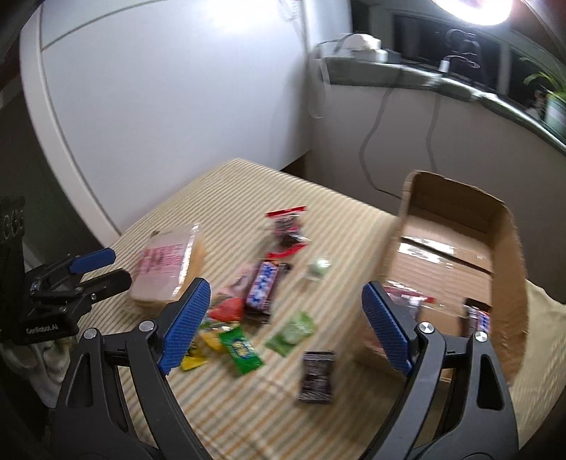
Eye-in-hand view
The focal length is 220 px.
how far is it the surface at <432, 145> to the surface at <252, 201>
44.9 centimetres.
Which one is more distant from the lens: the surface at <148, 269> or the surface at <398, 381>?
The surface at <148, 269>.
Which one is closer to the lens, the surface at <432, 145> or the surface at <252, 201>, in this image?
The surface at <252, 201>.
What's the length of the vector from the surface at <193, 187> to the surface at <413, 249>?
38.5 centimetres.
